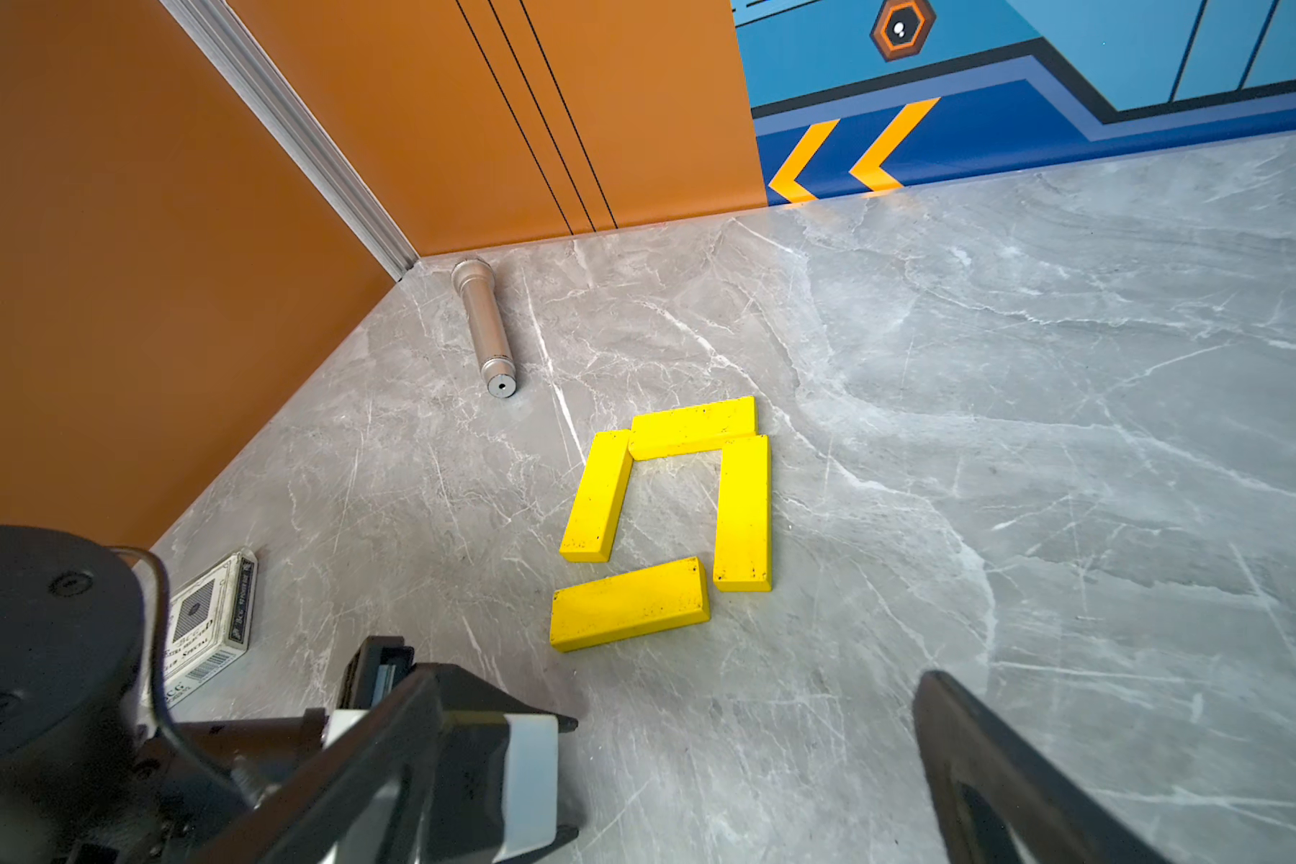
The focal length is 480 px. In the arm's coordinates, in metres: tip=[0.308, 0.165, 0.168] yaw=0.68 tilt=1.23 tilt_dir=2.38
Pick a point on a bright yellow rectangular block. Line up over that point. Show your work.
Bright yellow rectangular block: pixel (592, 523)
Where the gripper would land: (802, 808)
Error right in the image ~ -0.108 m
Error up in the image ~ 0.139 m
Image right, in the arm's axes = (cos(yaw), sin(yaw)) = (cos(0.68), sin(0.68)) = (0.778, 0.629)
Image up, in the arm's axes = (-sin(yaw), cos(yaw)) = (-0.629, 0.778)
Move = error right * image right + error up * image up = -0.108 * (0.778, 0.629) + 0.139 * (-0.629, 0.778) = (-0.171, 0.040) m
Goal = tip + move = (0.308, 0.165) + (-0.171, 0.040) = (0.137, 0.205) m
Distance to move = sqrt((-0.171)**2 + 0.040**2) = 0.176 m
Lined up before the move (within 0.02 m)? 0.176 >= 0.02, so no
